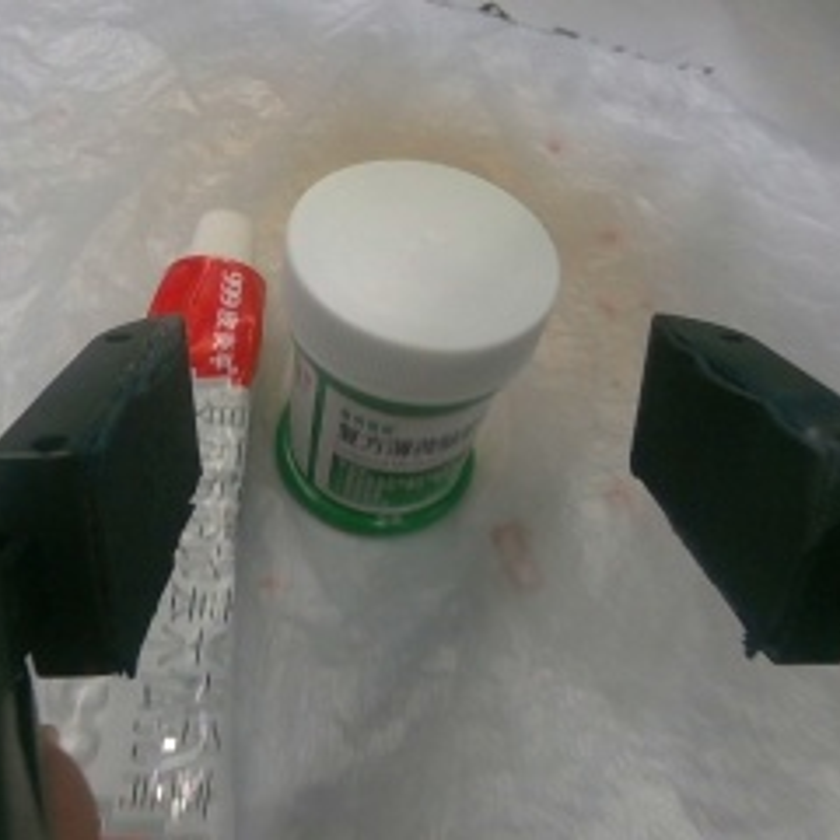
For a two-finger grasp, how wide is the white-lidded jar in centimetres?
3.3 centimeters
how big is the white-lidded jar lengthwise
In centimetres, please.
6.3 centimeters
